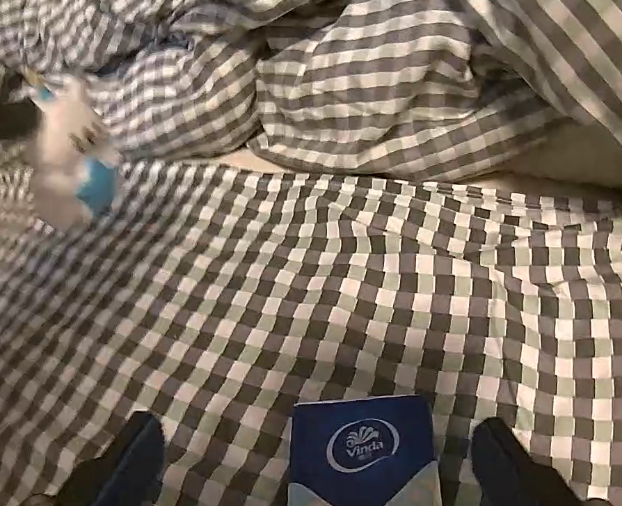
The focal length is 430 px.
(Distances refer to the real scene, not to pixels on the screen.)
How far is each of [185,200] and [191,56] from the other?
0.118 metres

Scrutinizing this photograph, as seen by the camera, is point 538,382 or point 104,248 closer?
point 538,382

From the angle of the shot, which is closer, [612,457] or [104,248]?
[612,457]

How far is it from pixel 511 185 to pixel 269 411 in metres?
0.202

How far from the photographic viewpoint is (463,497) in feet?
0.438

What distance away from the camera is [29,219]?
1.095ft

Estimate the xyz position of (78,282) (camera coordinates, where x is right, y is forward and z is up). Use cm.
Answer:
(-15.7, 26.0, -1.7)

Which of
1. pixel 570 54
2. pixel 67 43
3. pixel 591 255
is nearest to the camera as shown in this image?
pixel 570 54

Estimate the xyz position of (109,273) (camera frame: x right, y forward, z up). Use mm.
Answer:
(-132, 261, -11)

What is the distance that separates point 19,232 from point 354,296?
30.6cm

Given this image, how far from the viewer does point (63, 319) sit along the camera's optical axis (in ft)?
0.777

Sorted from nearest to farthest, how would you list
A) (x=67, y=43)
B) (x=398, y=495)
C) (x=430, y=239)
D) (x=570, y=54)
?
(x=398, y=495)
(x=570, y=54)
(x=430, y=239)
(x=67, y=43)

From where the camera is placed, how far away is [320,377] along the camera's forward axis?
18.6cm

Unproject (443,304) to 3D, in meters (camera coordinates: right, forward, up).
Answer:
(0.065, 0.202, -0.024)

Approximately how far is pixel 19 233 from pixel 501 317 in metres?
0.378

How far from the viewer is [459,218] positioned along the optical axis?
0.242 m

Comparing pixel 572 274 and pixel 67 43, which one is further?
pixel 67 43

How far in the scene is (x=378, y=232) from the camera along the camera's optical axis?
0.793ft

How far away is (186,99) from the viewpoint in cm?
32.0

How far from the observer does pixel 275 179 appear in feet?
0.992

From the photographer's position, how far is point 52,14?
1.097 ft

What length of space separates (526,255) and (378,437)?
130mm

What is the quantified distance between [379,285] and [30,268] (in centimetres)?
25.8
